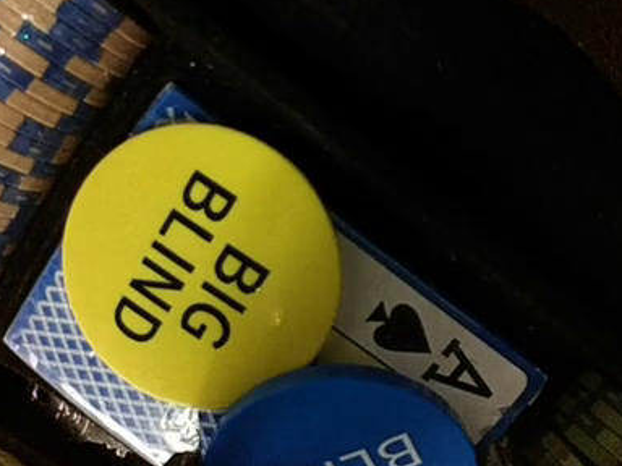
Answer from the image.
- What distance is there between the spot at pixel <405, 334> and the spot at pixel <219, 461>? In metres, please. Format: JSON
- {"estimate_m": 0.040}
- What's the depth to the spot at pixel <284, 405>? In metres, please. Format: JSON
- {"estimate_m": 0.090}
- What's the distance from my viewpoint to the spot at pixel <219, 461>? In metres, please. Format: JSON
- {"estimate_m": 0.092}
